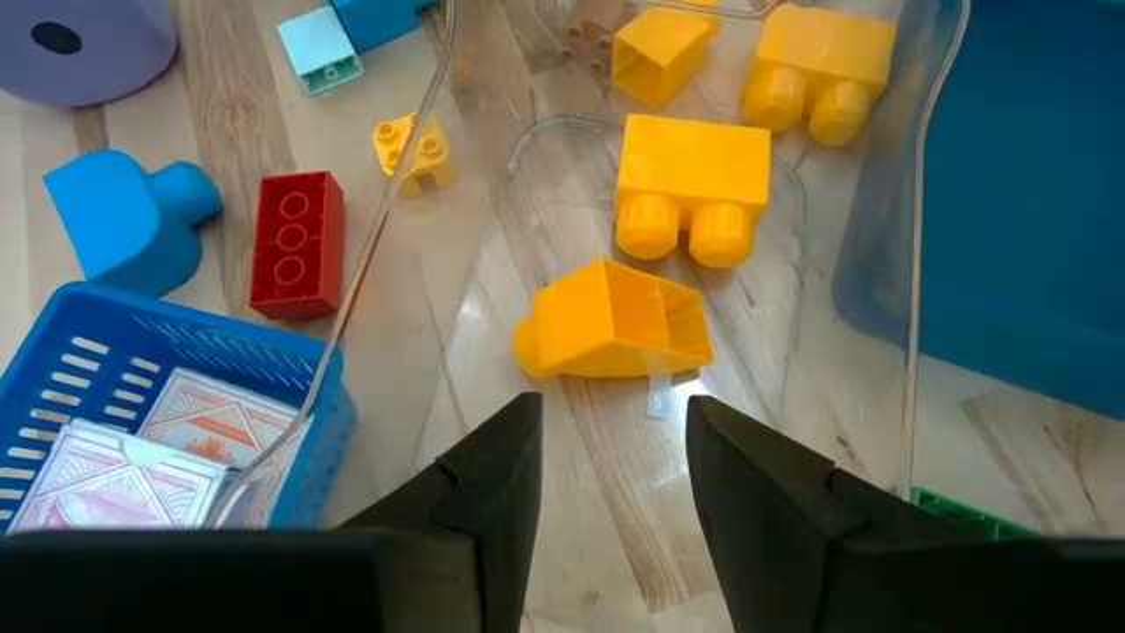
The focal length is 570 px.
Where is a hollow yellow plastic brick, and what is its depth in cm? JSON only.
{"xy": [616, 326], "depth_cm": 19.7}
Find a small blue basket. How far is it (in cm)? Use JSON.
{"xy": [111, 340], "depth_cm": 22.2}
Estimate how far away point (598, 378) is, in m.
0.249
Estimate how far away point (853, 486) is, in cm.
6.9
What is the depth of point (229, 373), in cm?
24.0
